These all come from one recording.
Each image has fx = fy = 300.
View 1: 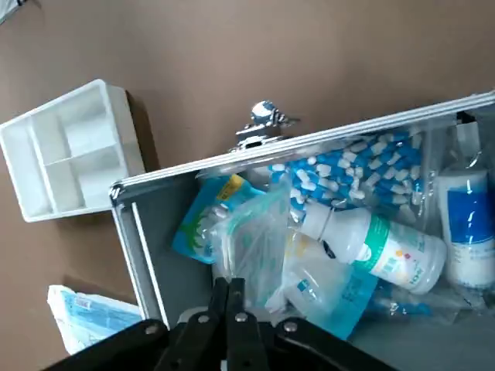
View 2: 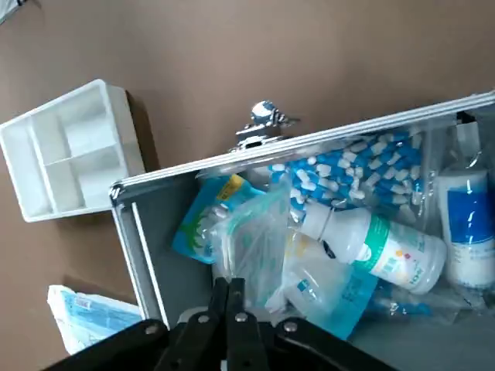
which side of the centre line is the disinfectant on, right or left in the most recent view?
Right
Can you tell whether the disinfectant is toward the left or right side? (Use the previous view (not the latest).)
Right
